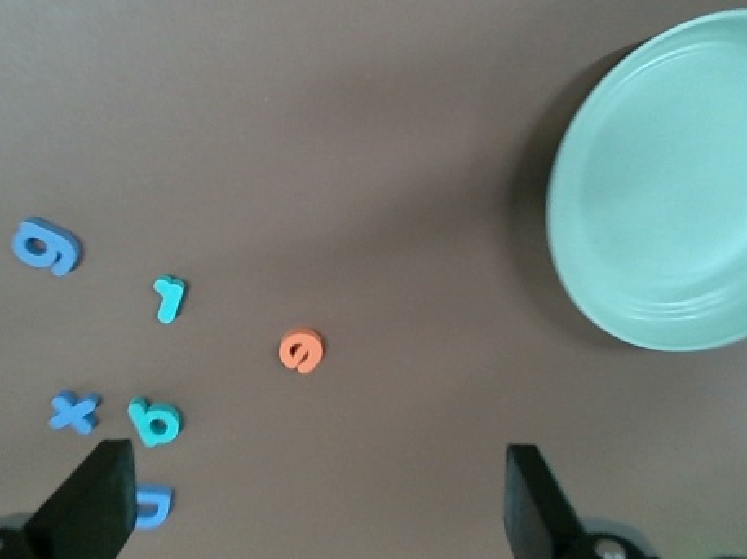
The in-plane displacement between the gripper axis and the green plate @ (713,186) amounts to 22.0 cm right and 6.0 cm up.
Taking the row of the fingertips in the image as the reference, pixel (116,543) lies below it.
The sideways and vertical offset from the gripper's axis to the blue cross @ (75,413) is 16.3 cm left and 7.5 cm down.
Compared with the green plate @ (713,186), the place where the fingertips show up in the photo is lower.
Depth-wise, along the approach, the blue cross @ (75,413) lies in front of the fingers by 20.8 cm.
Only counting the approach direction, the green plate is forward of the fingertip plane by 21.8 cm.
